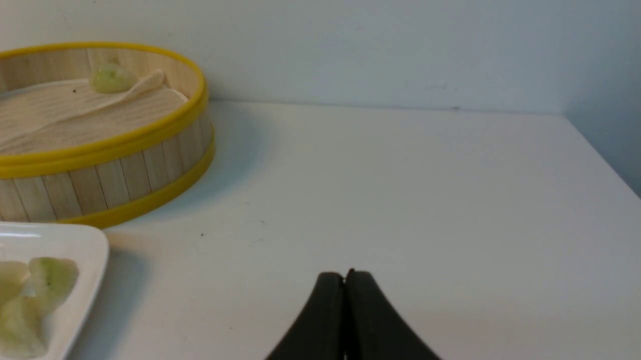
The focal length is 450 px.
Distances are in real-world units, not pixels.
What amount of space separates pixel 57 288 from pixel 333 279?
0.806 feet

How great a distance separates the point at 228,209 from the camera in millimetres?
381

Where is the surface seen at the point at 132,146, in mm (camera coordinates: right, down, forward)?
(-148, -32, 343)

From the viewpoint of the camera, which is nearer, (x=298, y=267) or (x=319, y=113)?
(x=298, y=267)

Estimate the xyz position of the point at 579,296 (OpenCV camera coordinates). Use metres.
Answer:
(0.171, 0.075, 0.313)

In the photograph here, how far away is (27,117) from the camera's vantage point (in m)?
0.431

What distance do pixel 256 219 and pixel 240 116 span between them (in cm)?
19.9

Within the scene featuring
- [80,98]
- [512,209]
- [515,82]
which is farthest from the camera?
[515,82]

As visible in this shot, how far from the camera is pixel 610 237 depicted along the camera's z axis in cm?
36.8

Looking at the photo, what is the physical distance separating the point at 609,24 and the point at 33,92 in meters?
0.618

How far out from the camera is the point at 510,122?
1.752 ft

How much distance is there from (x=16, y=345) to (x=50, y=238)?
0.090 m

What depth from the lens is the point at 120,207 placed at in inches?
14.12

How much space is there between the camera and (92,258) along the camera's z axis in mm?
301

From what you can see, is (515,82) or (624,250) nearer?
(624,250)

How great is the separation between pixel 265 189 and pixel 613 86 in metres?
0.424

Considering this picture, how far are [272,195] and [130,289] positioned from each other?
14.0 cm

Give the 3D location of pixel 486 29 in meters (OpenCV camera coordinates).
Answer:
(0.172, -0.175, 0.502)

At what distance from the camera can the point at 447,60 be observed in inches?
20.66

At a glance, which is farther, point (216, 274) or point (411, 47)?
point (411, 47)

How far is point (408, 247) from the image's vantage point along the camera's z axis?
0.348 metres

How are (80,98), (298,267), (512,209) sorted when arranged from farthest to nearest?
(80,98) → (512,209) → (298,267)

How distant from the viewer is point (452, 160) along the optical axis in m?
0.459
